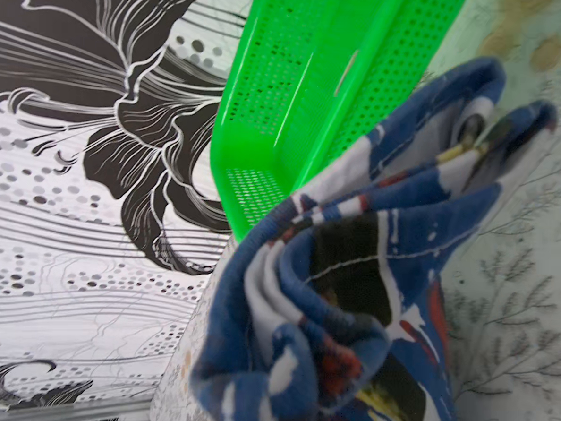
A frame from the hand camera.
Quick one: depth of the spot at 284,154, in inches?
18.7 inches
Can you tell how far the spot at 539,198 is from the camera, in inches?
8.1 inches
Which is farther from the spot the photo was taken from, the spot at 124,288 or the green plastic basket at 330,39? If something is missing from the image, reply "skip".
the spot at 124,288
